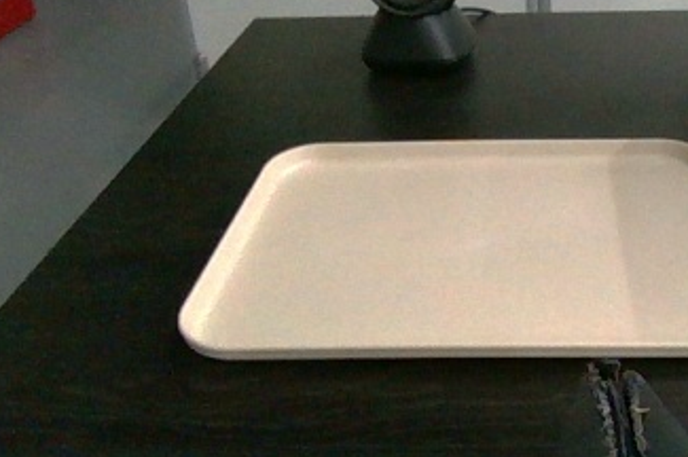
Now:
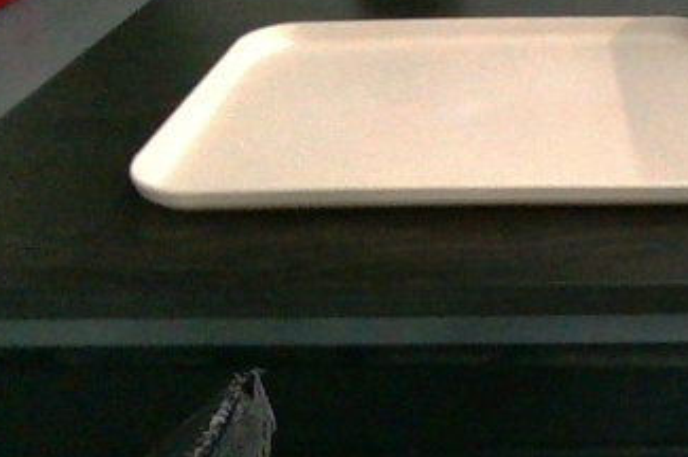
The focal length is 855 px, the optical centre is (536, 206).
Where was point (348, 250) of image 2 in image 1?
[376, 405]
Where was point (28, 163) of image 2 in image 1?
[83, 302]
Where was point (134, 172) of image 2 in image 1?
[181, 322]
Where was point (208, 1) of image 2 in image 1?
[233, 104]
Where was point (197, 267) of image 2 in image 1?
[244, 423]
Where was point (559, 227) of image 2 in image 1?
[563, 381]
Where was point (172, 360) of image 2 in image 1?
out of view
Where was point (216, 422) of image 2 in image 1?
on the gripper
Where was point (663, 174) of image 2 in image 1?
[656, 322]
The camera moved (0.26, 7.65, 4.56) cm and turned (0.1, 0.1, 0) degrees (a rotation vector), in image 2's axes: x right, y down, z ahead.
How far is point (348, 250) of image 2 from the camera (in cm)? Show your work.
Same point in image 1: (376, 405)
Lens distortion: small
Corrected for the turn = (376, 405) rotated by (-0.1, -0.1, 0) degrees = (374, 407)
Disparity in y = 407 - 250 = 157 px
Pixels from centre = 407 - 206 = 201 px
Depth = (focal length × move down - pixels from centre × move ahead) / disparity = (855 × 7.65 - 201 × 4.56) / 157 = (6540.75 - 916.56) / 157 = 5624.19 / 157 = 35.8 cm
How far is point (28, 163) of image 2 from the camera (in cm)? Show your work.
Same point in image 1: (83, 302)
Lens distortion: small
Corrected for the turn = (83, 302) rotated by (-0.1, -0.1, 0) degrees = (81, 304)
Disparity in y = 304 - 163 = 141 px
Pixels from centre = 304 - 206 = 98 px
Depth = (focal length × move down - pixels from centre × move ahead) / disparity = (855 × 7.65 - 98 × 4.56) / 141 = (6540.75 - 446.88) / 141 = 6093.87 / 141 = 43.2 cm
